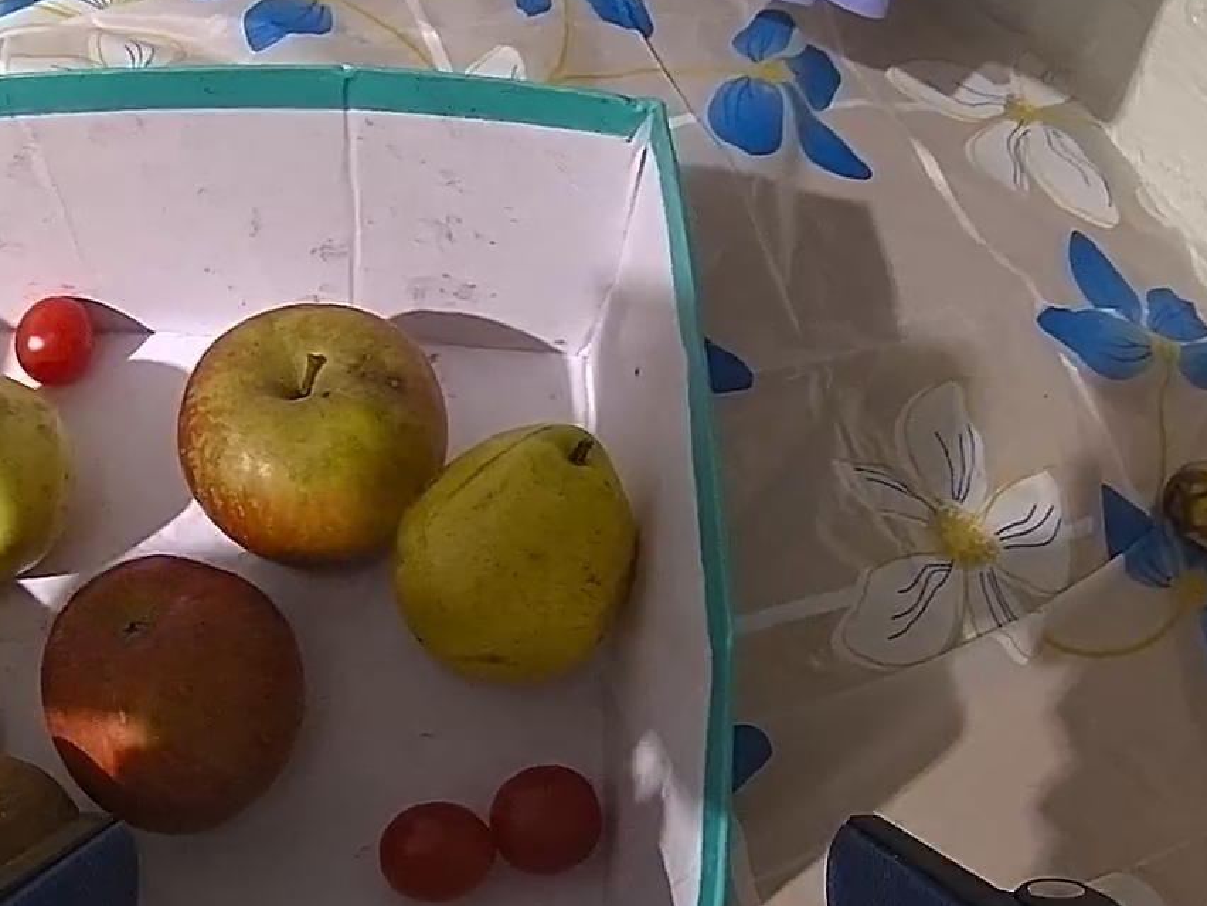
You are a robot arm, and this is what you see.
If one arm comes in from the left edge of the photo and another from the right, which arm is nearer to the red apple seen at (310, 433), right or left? left
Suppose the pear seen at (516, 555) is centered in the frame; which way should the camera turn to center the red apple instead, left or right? left
